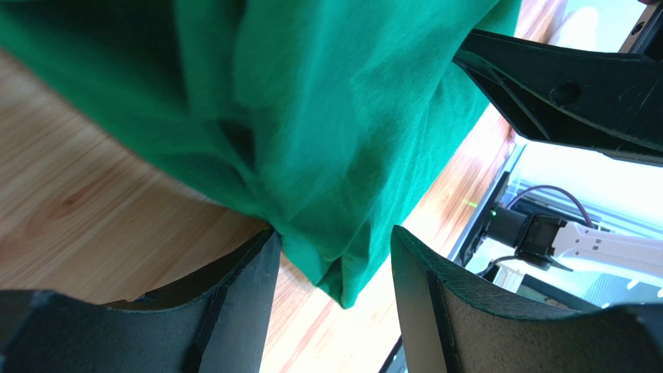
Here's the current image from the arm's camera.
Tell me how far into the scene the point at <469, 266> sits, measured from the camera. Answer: 24.6 inches
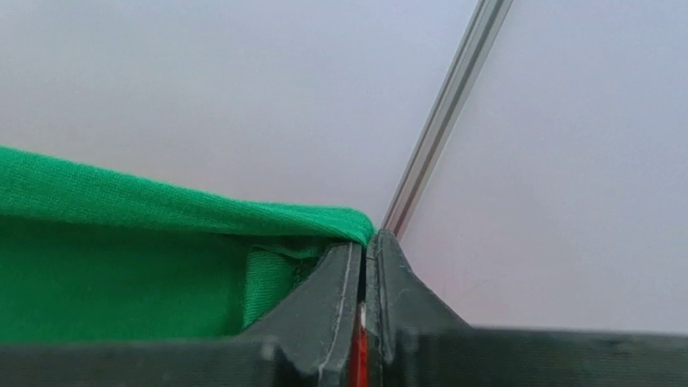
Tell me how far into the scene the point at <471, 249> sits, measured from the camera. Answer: 26.4 inches
